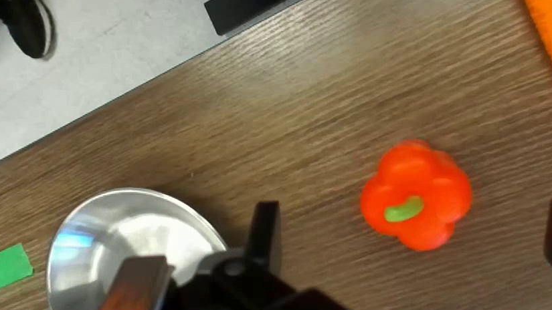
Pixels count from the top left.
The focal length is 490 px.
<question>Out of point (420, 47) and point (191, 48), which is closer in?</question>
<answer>point (420, 47)</answer>
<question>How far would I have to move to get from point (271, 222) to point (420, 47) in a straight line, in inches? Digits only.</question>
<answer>6.6</answer>
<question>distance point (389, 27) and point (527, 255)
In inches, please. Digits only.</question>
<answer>5.9</answer>
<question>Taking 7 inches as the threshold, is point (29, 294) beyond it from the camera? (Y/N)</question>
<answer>Y.</answer>
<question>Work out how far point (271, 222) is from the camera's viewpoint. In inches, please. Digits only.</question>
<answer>5.4</answer>
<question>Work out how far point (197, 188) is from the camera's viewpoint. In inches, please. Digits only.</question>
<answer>12.5</answer>
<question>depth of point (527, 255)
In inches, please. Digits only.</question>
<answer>10.2</answer>
